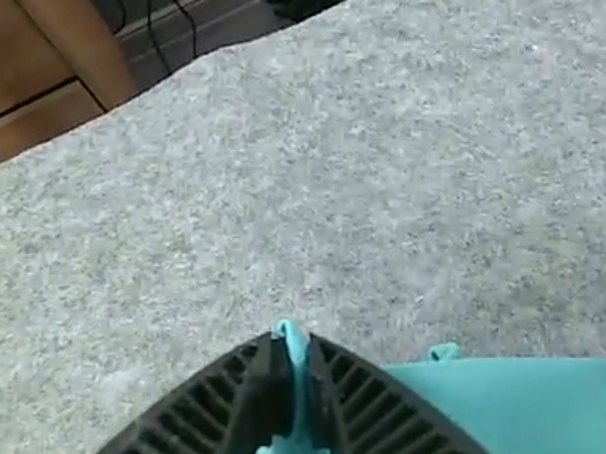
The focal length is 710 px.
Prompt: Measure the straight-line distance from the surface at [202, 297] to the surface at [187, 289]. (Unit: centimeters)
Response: approx. 0.6 cm

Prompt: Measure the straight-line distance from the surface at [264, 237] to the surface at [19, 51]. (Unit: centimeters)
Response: approx. 62.0 cm

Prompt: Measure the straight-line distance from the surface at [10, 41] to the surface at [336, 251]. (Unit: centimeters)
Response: approx. 63.5 cm

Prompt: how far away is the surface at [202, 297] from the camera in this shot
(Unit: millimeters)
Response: approx. 210 mm

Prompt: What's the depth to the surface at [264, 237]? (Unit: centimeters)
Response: approx. 21.2 cm

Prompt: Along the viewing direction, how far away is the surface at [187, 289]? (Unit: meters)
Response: approx. 0.212 m

